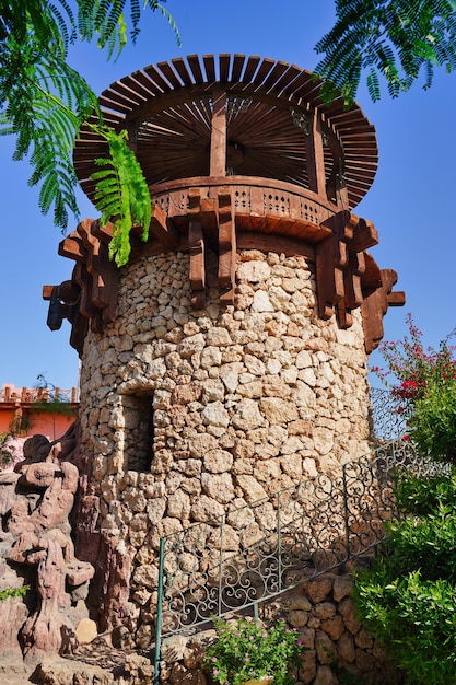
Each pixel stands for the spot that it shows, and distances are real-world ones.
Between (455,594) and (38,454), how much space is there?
6.61m

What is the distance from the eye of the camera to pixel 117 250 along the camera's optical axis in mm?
2488

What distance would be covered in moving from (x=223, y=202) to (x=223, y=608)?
15.0 feet

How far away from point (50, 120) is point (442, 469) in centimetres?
542

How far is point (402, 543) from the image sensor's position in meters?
4.90

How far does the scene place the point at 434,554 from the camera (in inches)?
188

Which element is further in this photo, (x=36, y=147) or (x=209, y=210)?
(x=209, y=210)

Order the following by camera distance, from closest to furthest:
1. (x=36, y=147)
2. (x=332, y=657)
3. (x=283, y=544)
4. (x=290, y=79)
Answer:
(x=36, y=147), (x=332, y=657), (x=283, y=544), (x=290, y=79)

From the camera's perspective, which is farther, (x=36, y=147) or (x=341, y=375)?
(x=341, y=375)

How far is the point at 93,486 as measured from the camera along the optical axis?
310 inches

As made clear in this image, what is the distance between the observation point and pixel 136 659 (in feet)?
19.2

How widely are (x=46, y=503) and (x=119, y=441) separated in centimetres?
122

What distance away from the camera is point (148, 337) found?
7977 millimetres

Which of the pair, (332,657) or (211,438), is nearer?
(332,657)

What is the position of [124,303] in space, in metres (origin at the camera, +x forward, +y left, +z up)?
(8.45, 1.42, 0.53)

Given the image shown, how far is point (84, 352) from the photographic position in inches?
363

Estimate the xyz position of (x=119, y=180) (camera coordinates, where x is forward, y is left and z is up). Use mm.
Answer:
(2252, 394, 592)

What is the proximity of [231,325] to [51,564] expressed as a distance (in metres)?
3.48

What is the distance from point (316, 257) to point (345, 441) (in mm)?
2467

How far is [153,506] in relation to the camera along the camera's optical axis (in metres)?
7.20

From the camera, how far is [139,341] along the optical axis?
8047 millimetres

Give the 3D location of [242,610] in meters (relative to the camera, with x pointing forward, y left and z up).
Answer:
(6.35, -0.15, -2.75)

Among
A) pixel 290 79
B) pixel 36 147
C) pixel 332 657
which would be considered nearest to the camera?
pixel 36 147
